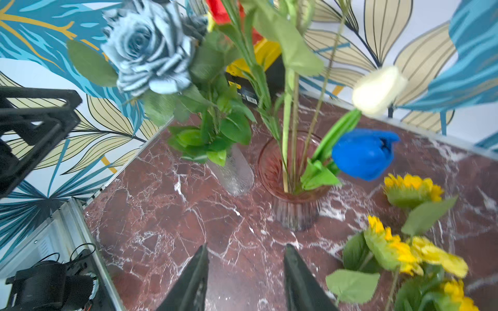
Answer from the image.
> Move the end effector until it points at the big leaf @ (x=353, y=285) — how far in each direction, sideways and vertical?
right 179 millimeters, down 224 millimeters
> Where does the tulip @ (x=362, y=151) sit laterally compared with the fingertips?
right 83 millimeters
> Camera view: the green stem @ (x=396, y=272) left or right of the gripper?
right
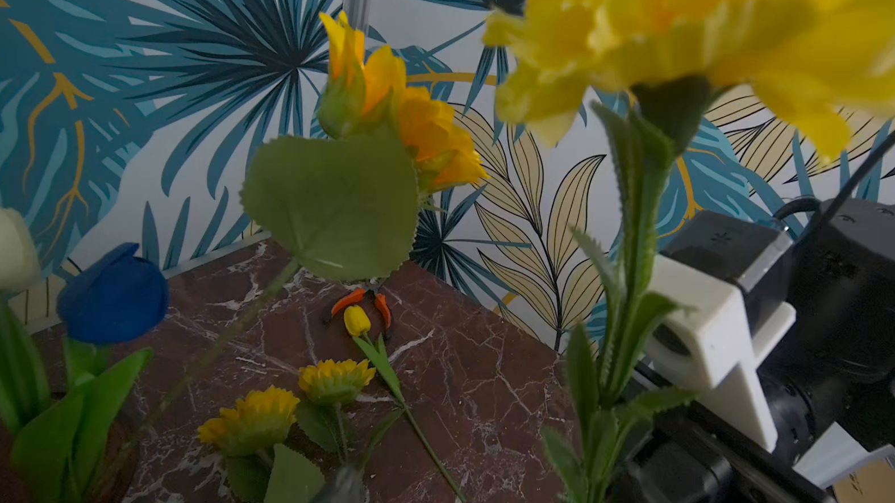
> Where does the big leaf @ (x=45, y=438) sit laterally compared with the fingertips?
left 213 millimeters
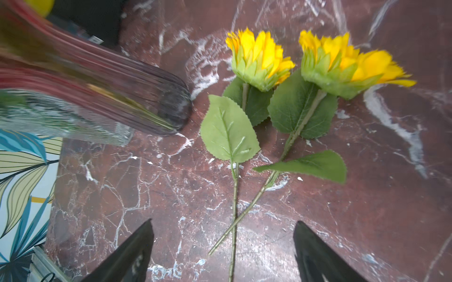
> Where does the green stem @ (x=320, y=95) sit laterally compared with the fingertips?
right 101 millimeters
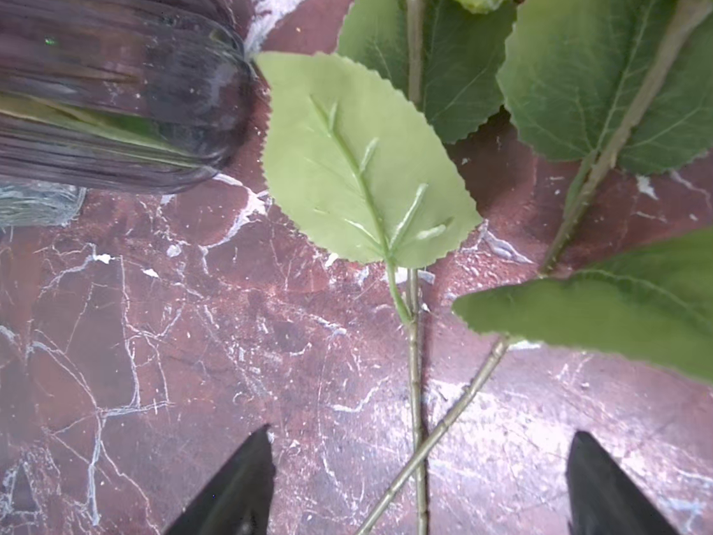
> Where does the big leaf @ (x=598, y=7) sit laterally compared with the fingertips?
right 55 millimeters
